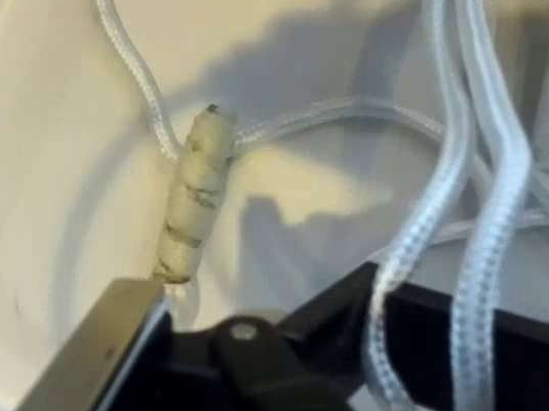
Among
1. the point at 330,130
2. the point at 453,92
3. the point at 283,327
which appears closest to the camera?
the point at 283,327

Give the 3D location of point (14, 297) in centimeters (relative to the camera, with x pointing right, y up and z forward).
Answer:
(-9.9, -3.5, 28.2)

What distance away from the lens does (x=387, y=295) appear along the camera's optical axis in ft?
0.488

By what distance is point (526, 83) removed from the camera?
24.0cm

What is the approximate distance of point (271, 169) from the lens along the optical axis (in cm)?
26.1

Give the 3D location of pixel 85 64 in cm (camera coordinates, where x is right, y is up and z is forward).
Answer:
(-6.8, 5.1, 26.7)

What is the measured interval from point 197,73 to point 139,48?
2.3 centimetres

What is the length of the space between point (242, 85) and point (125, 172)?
53mm

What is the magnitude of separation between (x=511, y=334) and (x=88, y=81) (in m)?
0.188

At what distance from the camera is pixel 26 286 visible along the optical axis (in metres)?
0.281

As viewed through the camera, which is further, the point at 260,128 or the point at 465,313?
the point at 260,128

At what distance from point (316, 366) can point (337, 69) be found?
0.512ft

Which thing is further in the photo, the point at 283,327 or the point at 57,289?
the point at 57,289

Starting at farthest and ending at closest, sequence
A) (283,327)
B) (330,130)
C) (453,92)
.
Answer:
(330,130), (453,92), (283,327)

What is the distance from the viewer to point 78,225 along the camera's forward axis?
27.5 centimetres

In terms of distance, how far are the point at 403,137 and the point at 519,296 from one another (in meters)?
0.065

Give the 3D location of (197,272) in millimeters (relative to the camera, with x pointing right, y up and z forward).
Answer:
(-28, -24, 271)

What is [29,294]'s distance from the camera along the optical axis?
0.922ft

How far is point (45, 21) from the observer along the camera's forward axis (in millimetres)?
267

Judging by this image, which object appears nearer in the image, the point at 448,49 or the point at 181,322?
the point at 448,49

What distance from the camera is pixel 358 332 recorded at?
0.147m

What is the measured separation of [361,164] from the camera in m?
0.257
